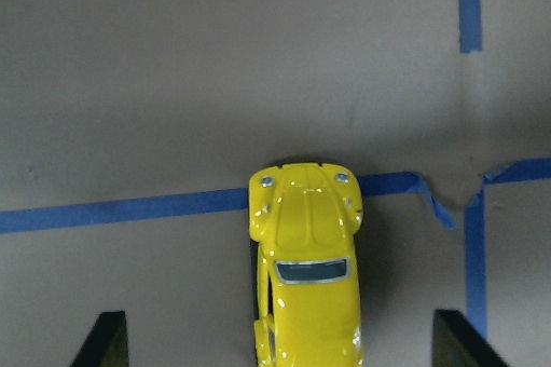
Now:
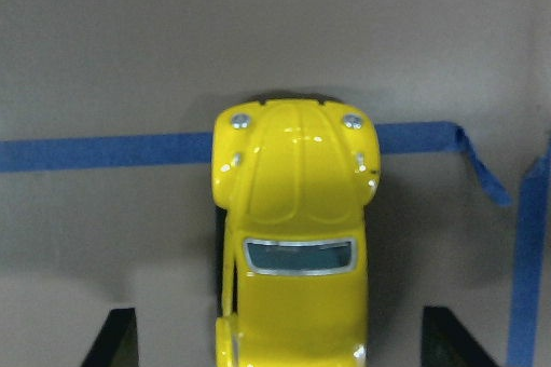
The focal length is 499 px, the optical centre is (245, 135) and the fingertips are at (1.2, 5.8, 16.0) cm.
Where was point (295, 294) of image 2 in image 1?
[311, 296]
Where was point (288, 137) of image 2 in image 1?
[300, 190]
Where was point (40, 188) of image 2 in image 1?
[124, 234]
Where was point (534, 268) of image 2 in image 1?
[480, 272]
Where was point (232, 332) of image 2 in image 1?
[269, 329]
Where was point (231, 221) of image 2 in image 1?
[264, 250]
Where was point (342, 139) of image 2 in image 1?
[335, 190]
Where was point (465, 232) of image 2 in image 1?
[427, 248]
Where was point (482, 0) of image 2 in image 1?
[425, 89]
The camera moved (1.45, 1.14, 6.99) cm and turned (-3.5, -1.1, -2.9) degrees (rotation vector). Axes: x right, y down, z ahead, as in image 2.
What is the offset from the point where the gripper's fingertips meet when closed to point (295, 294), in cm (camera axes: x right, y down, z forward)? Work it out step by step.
Match in image 1: (311, 296)
Lens distortion: small
Corrected for the turn = (311, 296) rotated by (3.5, 1.1, 2.9) degrees = (312, 267)
Parallax in y = 267 - 294 = -27 px
Pixels from centre = 267 - 135 = 132 px
Depth = (focal length * move down - pixels from centre * move ahead) / parallax = (499 * 1.14 - 132 * 6.99) / (-27) = (568.86 - 922.68) / (-27) = -353.82 / (-27) = 13.1 cm
Right of the camera = (x - centre x) * depth / focal length = (295 - 245) * 13.1 / 499 = 1.3 cm
Down from the camera = (y - centre y) * depth / focal length = (294 - 135) * 13.1 / 499 = 4.2 cm
From the fingertips = (right, down, depth) - fingertips = (1.3, 4.2, 13.1) - (1.2, 5.8, 16.0) = (0.1, -1.6, -2.9) cm
Between the fingers? no
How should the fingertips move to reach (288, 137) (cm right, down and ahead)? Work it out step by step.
Match in image 1: (300, 190)
Lens distortion: small
Corrected for the turn = (300, 190) rotated by (3.5, 1.1, 2.9) degrees = (307, 162)
Parallax in y = 162 - 137 = 25 px
Pixels from centre = 162 - 135 = 27 px
Depth = (focal length * move down - pixels from centre * move ahead) / parallax = (499 * 1.14 - 27 * 6.99) / 25 = (568.86 - 188.73) / 25 = 380.13 / 25 = 15.2 cm
Right of the camera = (x - centre x) * depth / focal length = (288 - 245) * 15.2 / 499 = 1.3 cm
Down from the camera = (y - centre y) * depth / focal length = (137 - 135) * 15.2 / 499 = 0.1 cm
From the fingertips = (right, down, depth) - fingertips = (1.3, 0.1, 15.2) - (1.2, 5.8, 16.0) = (0.1, -5.7, -0.8) cm
Between the fingers? no
